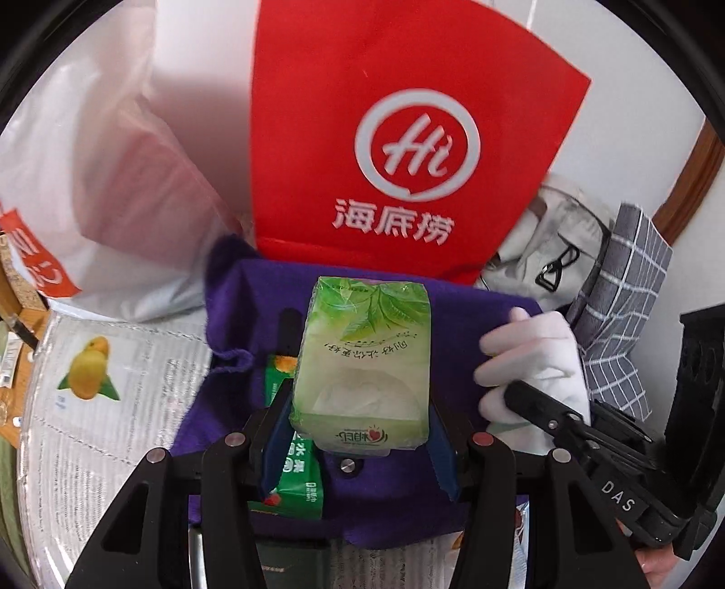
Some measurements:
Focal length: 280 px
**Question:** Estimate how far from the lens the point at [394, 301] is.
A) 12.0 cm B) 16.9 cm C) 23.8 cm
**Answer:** A) 12.0 cm

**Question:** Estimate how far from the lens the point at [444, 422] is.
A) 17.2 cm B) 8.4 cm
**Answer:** B) 8.4 cm

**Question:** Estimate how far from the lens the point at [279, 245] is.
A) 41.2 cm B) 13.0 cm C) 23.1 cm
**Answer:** C) 23.1 cm

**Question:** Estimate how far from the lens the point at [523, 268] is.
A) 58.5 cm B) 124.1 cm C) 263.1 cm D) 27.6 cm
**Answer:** D) 27.6 cm

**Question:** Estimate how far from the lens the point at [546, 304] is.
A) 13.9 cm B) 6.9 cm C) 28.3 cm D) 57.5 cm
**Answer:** C) 28.3 cm

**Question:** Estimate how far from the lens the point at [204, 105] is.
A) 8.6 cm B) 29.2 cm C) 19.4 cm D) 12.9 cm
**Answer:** C) 19.4 cm

